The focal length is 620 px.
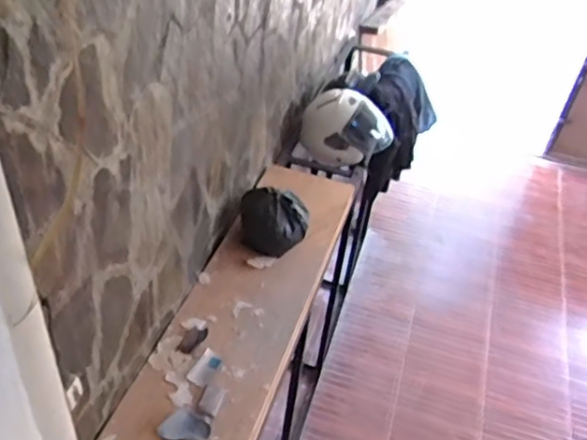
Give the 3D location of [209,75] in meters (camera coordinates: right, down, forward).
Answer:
(-0.185, -0.318, 1.365)

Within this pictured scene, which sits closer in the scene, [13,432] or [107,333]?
[13,432]

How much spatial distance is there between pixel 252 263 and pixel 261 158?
0.41 metres

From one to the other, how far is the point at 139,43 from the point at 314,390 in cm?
211.3

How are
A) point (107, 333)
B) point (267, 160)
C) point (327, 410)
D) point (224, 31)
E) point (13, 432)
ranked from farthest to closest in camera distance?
point (327, 410), point (267, 160), point (224, 31), point (107, 333), point (13, 432)

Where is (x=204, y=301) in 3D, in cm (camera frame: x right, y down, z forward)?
(-23.0, 21.2, 160.7)

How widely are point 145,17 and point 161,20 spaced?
61 millimetres

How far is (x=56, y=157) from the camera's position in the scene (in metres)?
0.86

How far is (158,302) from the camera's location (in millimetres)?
1448

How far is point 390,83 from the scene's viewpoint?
8.627 feet

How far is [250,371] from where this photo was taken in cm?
146.2

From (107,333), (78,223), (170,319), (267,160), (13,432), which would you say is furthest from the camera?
(267,160)

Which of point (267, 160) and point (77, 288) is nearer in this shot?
point (77, 288)

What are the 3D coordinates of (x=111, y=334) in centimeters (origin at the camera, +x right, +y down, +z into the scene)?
(-35.5, 22.4, 120.8)

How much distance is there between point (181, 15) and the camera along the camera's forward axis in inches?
44.24

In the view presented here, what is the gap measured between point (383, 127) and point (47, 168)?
1.66 meters

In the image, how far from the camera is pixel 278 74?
195.3 centimetres

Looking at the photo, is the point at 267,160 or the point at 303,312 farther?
the point at 267,160

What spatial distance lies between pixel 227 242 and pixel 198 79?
0.55 metres

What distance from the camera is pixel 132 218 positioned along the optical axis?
3.852ft

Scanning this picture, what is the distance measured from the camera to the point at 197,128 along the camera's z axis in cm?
139.0

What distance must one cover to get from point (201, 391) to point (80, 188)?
2.077 feet

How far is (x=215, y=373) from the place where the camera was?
143.5 cm
